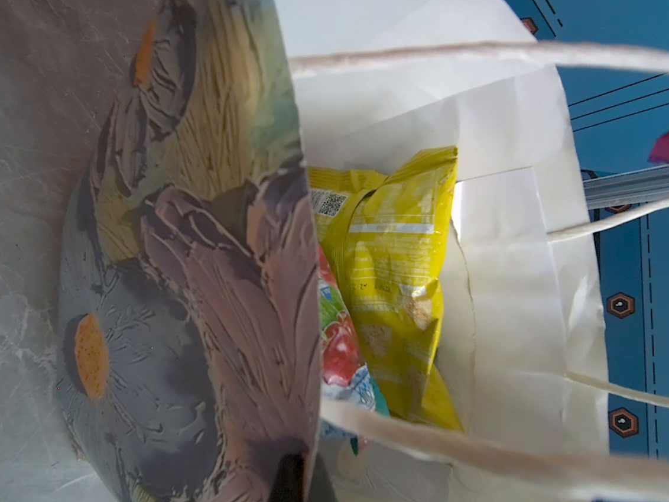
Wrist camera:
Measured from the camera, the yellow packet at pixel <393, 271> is 20.0 centimetres away.
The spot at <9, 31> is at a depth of 24.7 centimetres.
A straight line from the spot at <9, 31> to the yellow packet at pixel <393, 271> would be 28.8 centimetres long.
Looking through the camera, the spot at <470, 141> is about 21.1 centimetres away.
